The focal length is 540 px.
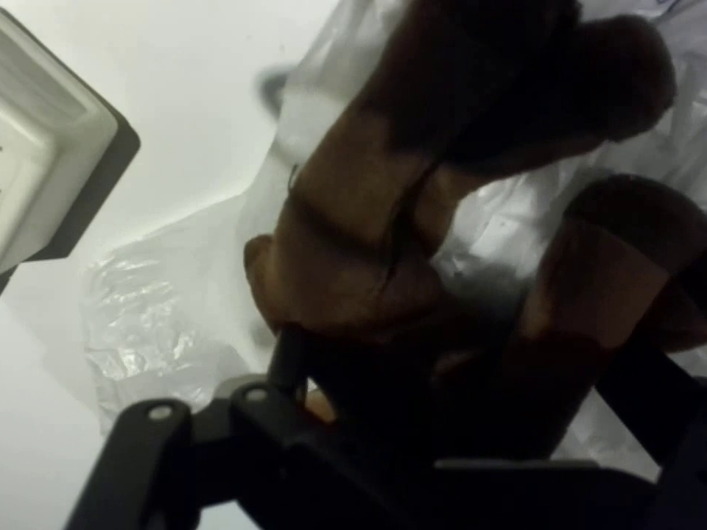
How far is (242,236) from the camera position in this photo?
18.2 centimetres

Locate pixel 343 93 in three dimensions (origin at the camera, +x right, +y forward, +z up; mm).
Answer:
(-3, 153, 49)

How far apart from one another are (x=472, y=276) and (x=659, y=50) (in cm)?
7.5

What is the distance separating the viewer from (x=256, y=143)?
0.172 metres

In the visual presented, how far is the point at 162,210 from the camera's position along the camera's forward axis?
0.622 ft

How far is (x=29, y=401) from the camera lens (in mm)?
269

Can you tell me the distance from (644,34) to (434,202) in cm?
5.8

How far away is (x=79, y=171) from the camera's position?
0.562ft

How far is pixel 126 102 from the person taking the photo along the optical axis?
178 millimetres

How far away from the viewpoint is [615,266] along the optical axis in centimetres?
12.7

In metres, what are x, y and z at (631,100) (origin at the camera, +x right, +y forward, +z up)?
(0.061, 0.119, 0.036)

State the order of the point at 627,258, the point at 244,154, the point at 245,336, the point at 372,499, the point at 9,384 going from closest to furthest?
the point at 372,499 < the point at 627,258 < the point at 244,154 < the point at 245,336 < the point at 9,384

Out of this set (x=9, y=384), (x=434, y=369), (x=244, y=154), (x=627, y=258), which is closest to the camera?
(x=627, y=258)

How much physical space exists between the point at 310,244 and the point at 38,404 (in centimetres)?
21.0

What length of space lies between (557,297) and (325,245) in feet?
0.194

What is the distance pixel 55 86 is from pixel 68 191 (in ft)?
0.107

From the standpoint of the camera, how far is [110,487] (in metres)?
0.088

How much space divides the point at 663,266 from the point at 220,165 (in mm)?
131

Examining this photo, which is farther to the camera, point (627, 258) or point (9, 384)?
point (9, 384)

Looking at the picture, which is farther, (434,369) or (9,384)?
(9,384)

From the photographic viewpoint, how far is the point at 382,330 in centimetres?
14.8

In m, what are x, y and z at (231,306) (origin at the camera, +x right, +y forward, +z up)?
(-0.044, 0.194, -0.015)
